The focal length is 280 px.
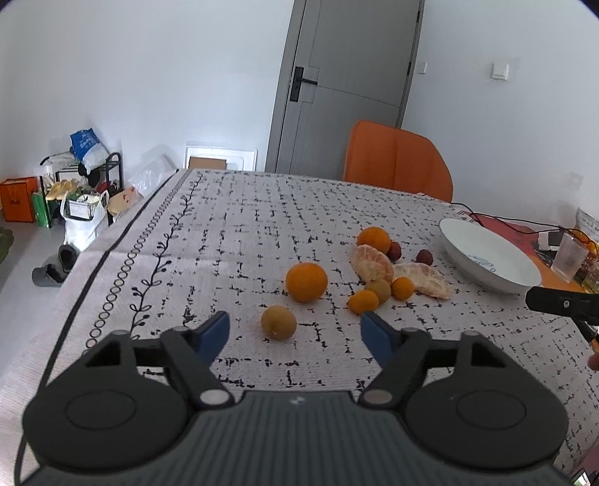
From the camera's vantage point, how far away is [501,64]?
80.4cm

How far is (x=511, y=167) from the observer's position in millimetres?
887

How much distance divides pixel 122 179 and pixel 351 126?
162.5 centimetres

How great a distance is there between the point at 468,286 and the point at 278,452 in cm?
37.7

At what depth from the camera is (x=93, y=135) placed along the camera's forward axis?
1.40 meters

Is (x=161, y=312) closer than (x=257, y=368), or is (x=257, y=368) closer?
(x=257, y=368)

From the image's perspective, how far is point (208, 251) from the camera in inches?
11.69

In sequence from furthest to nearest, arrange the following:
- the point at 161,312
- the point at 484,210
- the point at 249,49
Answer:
the point at 249,49, the point at 484,210, the point at 161,312

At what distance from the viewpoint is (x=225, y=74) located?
1.43 meters

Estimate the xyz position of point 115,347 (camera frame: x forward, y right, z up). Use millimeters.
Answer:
(78, -64, -34)

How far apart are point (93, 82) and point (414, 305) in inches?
83.45

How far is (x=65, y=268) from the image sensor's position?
1198 millimetres

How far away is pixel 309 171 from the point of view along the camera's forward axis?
1.85 metres

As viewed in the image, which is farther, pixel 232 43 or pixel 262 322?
pixel 232 43

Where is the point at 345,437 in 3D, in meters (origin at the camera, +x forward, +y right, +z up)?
(0.046, 0.010, -0.038)

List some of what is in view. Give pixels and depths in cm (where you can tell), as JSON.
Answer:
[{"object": "brownish round fruit", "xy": [278, 322], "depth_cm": 20.7}, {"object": "orange chair", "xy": [396, 160], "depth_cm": 92.9}, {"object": "white bowl", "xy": [486, 257], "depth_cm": 41.2}, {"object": "glass", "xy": [569, 257]}]

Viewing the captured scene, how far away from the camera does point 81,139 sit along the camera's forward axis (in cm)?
126.0

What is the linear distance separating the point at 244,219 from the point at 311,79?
1.55m
